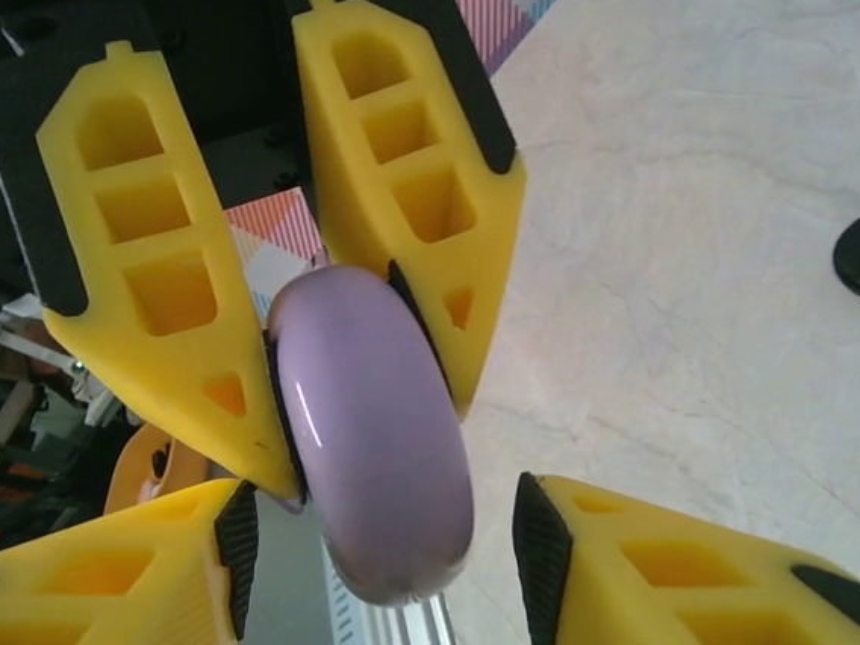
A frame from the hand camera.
Check whether the width of the case is under 4.1 cm. True or false? True
which is deeper the dark disc or the case The dark disc
Longest visible extent of the case? 4.3 cm
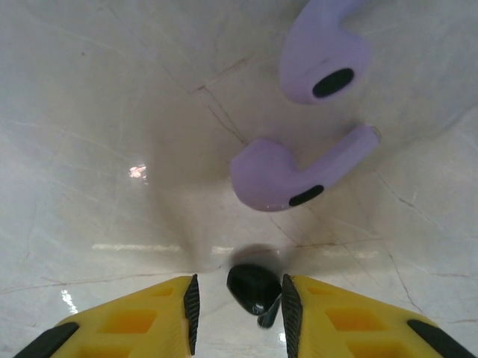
which is deeper the table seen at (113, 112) or the glossy black earbud The glossy black earbud
